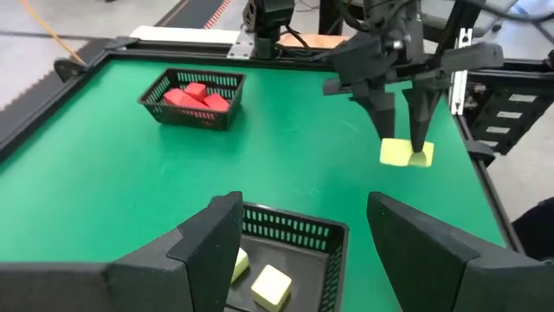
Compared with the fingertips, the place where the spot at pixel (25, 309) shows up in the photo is lower.
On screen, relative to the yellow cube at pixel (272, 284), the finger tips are higher.
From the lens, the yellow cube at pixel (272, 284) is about 273mm away.
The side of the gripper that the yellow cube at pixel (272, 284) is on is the left.
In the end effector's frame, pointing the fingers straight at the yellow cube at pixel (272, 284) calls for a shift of 17mm to the left and 154mm down.
